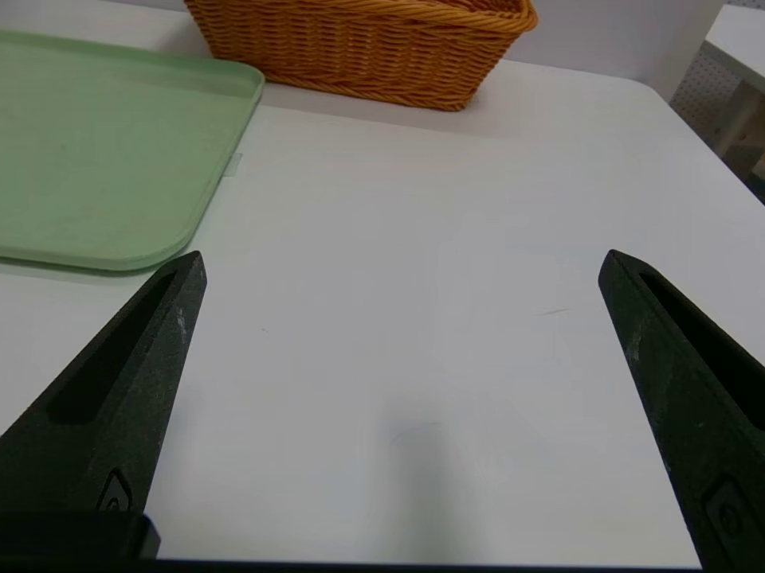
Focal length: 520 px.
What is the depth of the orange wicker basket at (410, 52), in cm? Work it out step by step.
True span ≈ 23.7 cm
Edge pixels: (213, 55), (502, 55)
Span in pixels = 502 - 213 = 289 px
Distance from the camera = focal length × true span / span in pixels = 520 × 23.7 / 289 = 42.6 cm
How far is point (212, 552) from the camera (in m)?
0.17
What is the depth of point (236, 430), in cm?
20.2
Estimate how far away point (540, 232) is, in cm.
32.9
